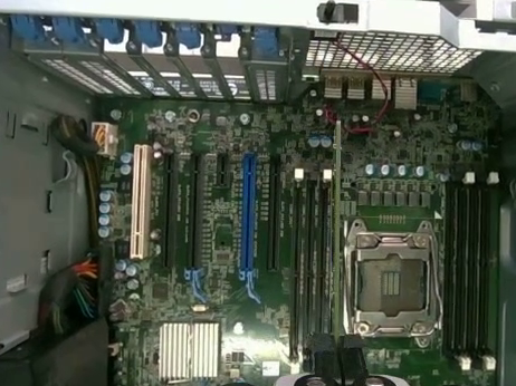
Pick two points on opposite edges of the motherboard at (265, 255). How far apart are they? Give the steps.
Physical span ≈ 30.5 cm
Opposite edges: (114, 263), (494, 244)
Span in pixels = √((494 − 114)² + (263 − 244)²) = 380 px
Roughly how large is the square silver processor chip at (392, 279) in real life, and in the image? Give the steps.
Physical span ≈ 8.2 cm
Opposite edges: (392, 233), (392, 335)
Span in pixels = 335 − 233 = 102 px
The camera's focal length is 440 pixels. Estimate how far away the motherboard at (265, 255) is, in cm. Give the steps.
Distance from the camera = focal length × physical span / span in pixels = 440 × 30.5 / 380 = 35.3 cm
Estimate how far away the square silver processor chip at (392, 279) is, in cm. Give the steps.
Distance from the camera = focal length × physical span / span in pixels = 440 × 8.2 / 102 = 35.4 cm
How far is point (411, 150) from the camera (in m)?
0.36
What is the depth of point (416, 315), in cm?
35.6
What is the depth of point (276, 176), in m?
0.35
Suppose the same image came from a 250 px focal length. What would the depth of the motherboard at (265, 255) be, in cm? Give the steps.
Distance from the camera = focal length × physical span / span in pixels = 250 × 30.5 / 380 = 20.1 cm
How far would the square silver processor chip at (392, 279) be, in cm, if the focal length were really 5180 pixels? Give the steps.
Distance from the camera = focal length × physical span / span in pixels = 5180 × 8.2 / 102 = 416.4 cm
